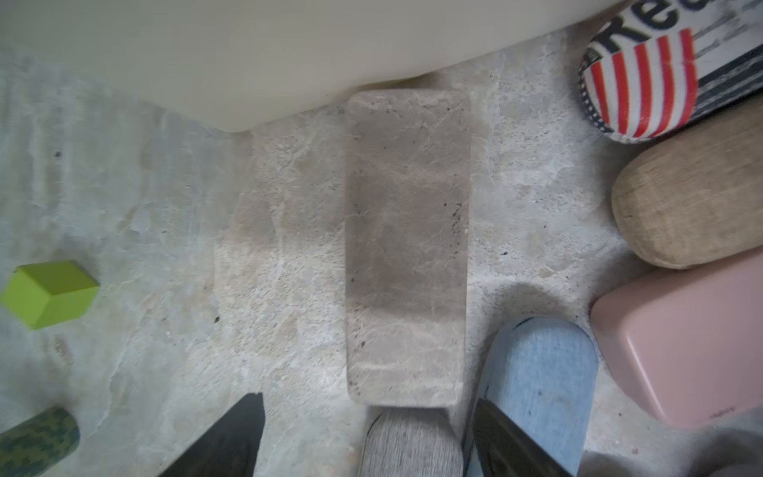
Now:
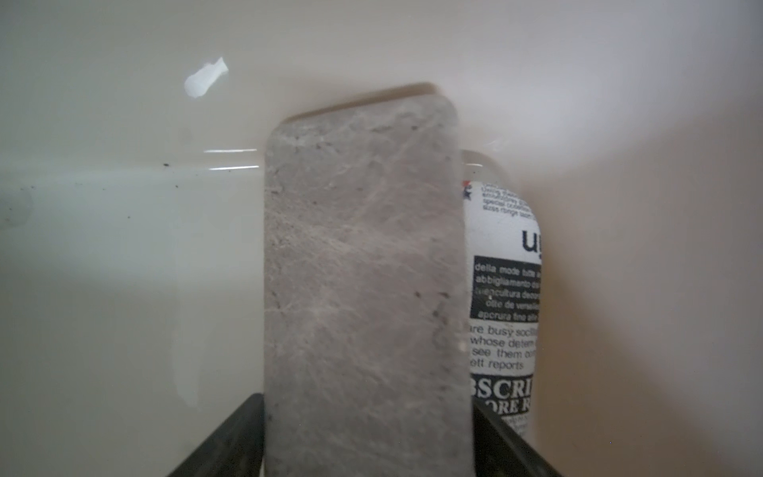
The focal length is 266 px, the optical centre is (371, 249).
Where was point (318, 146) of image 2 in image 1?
moved
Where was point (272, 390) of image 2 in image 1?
moved
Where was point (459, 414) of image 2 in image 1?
moved
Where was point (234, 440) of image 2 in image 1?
on the gripper
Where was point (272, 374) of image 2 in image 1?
moved
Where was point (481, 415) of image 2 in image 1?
on the gripper
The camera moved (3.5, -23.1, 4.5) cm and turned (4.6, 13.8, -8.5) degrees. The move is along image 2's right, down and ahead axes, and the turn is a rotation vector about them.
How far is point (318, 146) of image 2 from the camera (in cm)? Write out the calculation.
Match in image 1: it moved, so can't triangulate
Depth: about 8.6 cm
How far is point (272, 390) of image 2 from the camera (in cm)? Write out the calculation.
Match in image 1: it moved, so can't triangulate
Depth: about 8.5 cm
